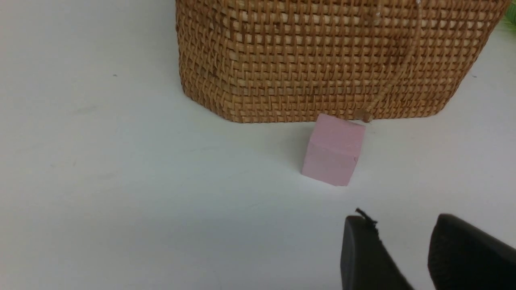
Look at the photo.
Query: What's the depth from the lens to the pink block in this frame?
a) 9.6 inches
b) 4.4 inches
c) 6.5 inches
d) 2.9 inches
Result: a
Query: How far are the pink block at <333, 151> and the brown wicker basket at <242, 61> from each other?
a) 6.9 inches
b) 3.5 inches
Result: b
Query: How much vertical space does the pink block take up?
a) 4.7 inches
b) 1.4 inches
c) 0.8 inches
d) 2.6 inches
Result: b
